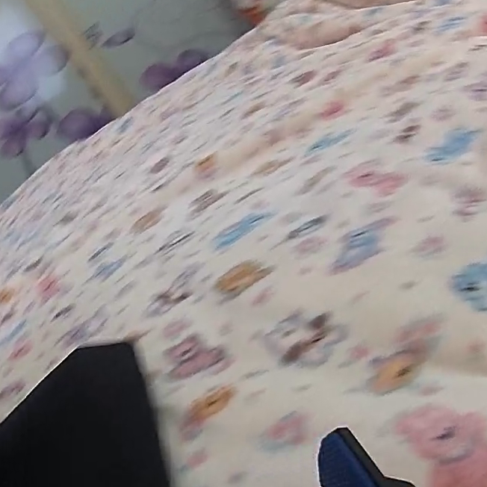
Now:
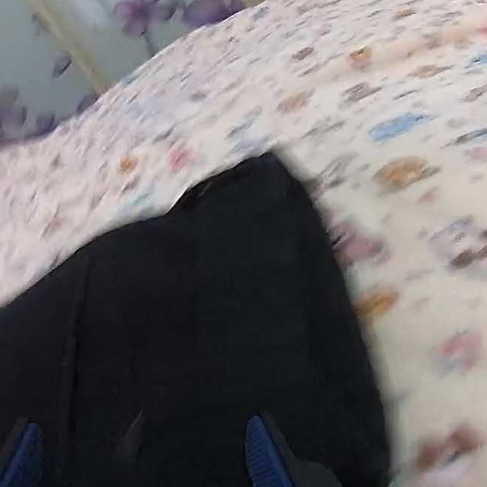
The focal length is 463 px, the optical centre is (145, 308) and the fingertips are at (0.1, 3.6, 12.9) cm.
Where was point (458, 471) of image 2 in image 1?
out of view
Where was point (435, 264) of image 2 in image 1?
[268, 361]
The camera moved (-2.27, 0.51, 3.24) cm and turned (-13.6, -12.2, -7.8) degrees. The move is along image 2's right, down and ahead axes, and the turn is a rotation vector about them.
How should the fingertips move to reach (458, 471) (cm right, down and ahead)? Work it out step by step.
Match in image 1: out of view, so can't triangulate
Estimated depth ≈ 11.0 cm
Right of the camera ≈ 9.5 cm
Down from the camera ≈ 4.9 cm
From the fingertips = (right, down, depth) - fingertips = (9.5, 4.9, 11.0) - (0.1, 3.6, 12.9) = (9.4, 1.3, -1.9) cm
Between the fingers? no
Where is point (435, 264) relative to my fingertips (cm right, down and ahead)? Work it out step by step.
Match in image 1: (268, 361)
Lens distortion: too large to triangulate
Estimated depth ≈ 17.7 cm
Right of the camera ≈ 13.0 cm
Down from the camera ≈ -2.0 cm
From the fingertips = (right, down, depth) - fingertips = (13.0, -2.0, 17.7) - (0.1, 3.6, 12.9) = (12.9, -5.6, 4.8) cm
Between the fingers? no
